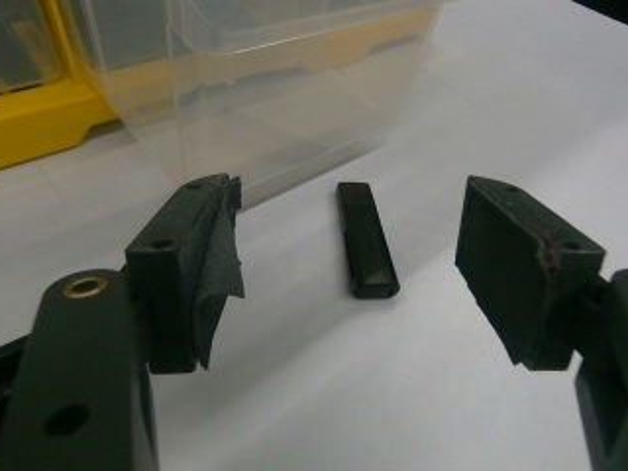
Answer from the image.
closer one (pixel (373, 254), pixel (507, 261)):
Pixel (507, 261)
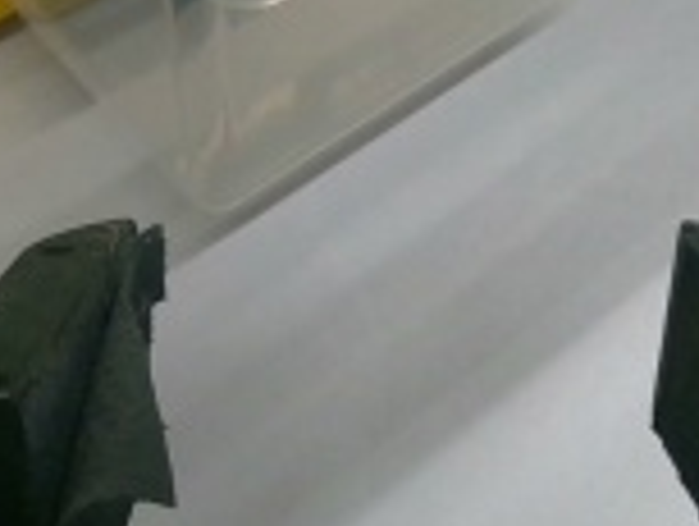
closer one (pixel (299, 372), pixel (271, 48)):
Pixel (271, 48)
